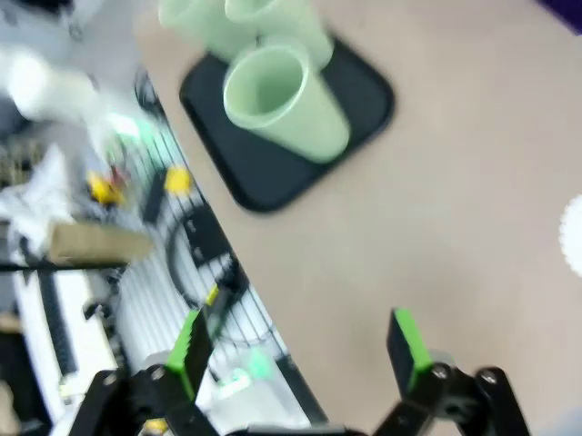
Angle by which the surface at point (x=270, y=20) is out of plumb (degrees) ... 8
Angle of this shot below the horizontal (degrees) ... 64
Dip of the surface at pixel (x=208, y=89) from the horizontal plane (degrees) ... 0
